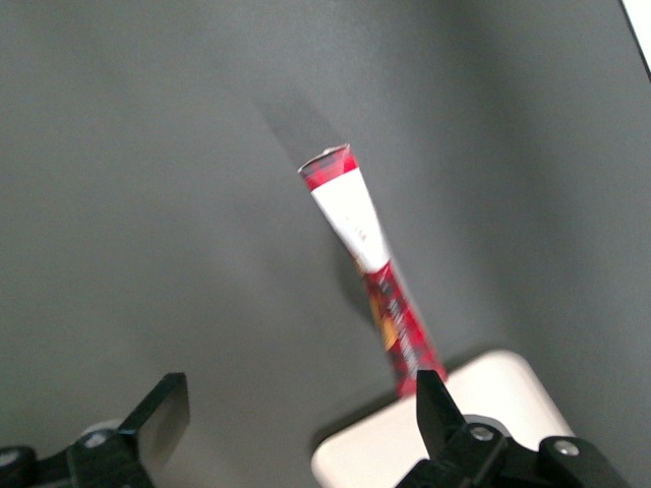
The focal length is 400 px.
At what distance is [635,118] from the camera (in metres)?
0.363

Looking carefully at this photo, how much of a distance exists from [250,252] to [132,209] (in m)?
0.131

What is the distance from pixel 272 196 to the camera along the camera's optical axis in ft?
1.314

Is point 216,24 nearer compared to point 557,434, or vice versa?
point 216,24

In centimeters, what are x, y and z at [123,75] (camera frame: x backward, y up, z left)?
(-38.0, 16.9, 19.9)

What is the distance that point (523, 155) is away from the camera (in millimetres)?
377

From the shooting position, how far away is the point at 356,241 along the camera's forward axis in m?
0.297

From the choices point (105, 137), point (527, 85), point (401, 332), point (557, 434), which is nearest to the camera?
point (401, 332)

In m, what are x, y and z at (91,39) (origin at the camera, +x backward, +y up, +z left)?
(-0.374, 0.201, 0.226)

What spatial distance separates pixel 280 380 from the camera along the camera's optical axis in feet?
1.476

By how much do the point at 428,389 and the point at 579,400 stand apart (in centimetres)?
40.5

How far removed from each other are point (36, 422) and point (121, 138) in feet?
1.211

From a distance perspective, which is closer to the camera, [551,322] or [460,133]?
[460,133]

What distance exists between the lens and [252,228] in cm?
41.0

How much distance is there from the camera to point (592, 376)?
1.391 feet

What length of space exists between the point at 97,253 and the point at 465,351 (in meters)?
0.414

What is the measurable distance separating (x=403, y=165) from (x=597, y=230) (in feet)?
0.668

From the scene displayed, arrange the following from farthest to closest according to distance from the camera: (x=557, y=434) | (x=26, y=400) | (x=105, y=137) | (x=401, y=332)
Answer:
(x=26, y=400), (x=557, y=434), (x=105, y=137), (x=401, y=332)

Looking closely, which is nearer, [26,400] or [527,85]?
[527,85]

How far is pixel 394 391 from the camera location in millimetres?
444

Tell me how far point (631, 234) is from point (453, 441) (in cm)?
39.6

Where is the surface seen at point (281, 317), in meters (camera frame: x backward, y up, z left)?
(-0.432, -0.075, 0.051)

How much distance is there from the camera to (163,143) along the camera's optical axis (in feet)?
1.291
